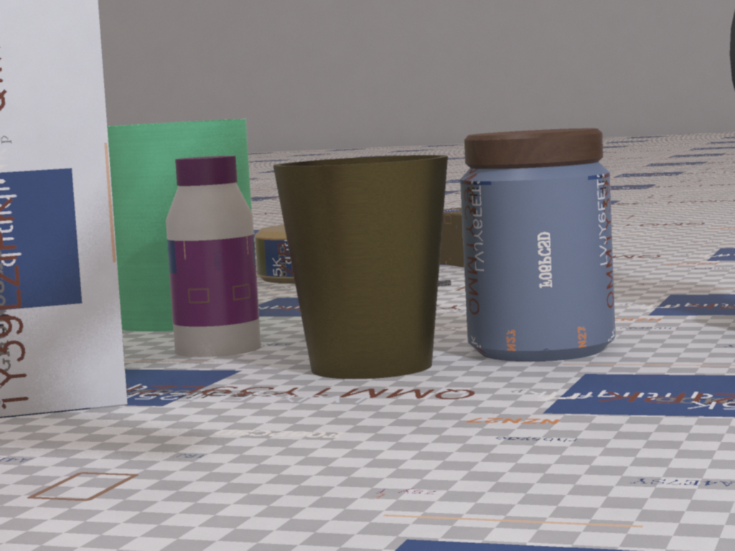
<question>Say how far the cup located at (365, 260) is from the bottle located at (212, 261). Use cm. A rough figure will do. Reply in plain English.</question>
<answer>Measured in 3D, the distance from the cup located at (365, 260) to the bottle located at (212, 261) is 12 cm.</answer>
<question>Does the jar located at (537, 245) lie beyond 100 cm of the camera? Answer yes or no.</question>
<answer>No</answer>
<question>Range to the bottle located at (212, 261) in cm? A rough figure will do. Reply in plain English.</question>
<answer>From the viewpoint of this photo, the bottle located at (212, 261) is 74 cm away.</answer>
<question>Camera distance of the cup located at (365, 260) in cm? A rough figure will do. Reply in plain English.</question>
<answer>Measured from the camera, the cup located at (365, 260) is 65 cm away.</answer>
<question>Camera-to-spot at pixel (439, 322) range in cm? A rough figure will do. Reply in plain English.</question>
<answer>The image puts the spot at pixel (439, 322) at a depth of 82 cm.</answer>
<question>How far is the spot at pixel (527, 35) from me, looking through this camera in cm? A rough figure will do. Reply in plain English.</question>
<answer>The estimated depth of the spot at pixel (527, 35) from the camera is 366 cm.</answer>
